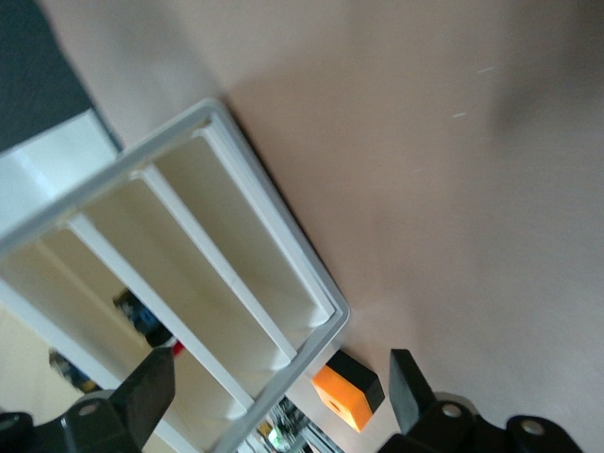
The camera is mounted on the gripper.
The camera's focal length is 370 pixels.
the spot at pixel [445, 22] depth estimate	15.9 centimeters
est. distance the spot at pixel [434, 32] to the spot at pixel [386, 180]	10.3 centimeters
the spot at pixel [434, 32] depth (from camera)	16.5 centimeters
depth to the spot at pixel [386, 180]	25.1 centimeters
the spot at pixel [545, 169] distance from lens	16.8 centimeters
camera range to the spot at pixel [546, 109]	15.2 centimeters
depth reading for the spot at pixel [26, 314]	26.1 centimeters
